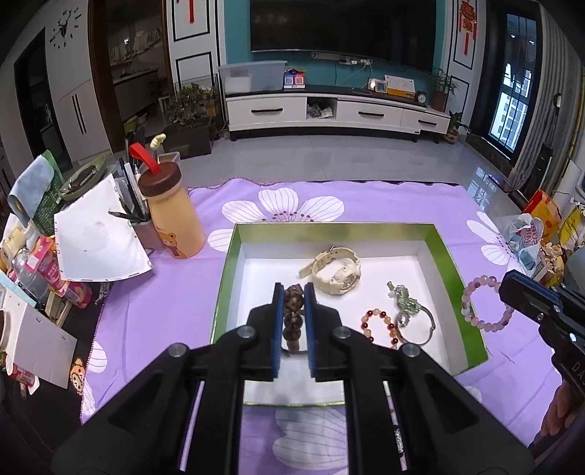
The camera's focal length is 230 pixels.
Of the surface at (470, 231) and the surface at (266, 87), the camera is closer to the surface at (470, 231).
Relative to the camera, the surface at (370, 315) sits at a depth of 25.8 cm.
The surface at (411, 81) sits 156.8 cm from the camera.
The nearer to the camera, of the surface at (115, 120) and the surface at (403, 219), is the surface at (403, 219).
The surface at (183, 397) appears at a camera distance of 5.1 cm.
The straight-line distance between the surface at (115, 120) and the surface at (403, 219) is 279.4 cm.
